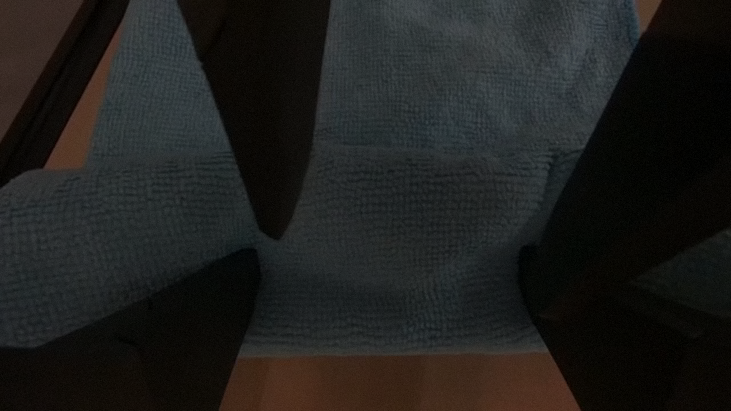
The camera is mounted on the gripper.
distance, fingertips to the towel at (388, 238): 1.2 centimeters
